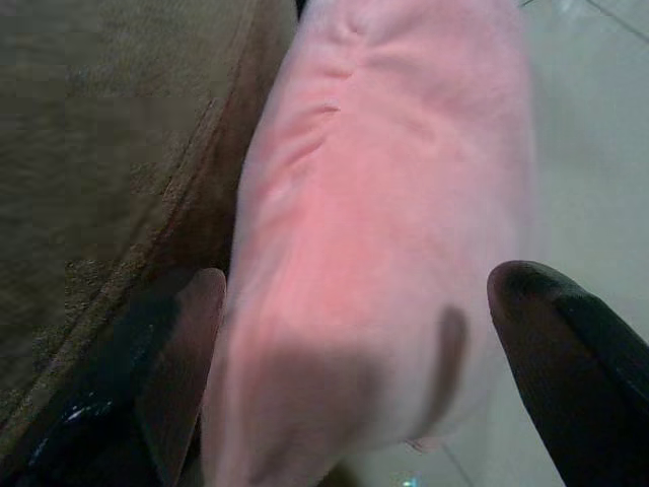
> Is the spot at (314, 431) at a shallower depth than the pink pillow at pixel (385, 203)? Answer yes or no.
Yes
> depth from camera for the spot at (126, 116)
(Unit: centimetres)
13.3
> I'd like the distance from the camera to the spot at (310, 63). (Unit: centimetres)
17.3
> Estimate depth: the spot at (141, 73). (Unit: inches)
5.4
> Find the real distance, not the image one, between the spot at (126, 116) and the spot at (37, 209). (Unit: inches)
1.5
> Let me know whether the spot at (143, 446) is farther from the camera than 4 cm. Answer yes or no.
Yes
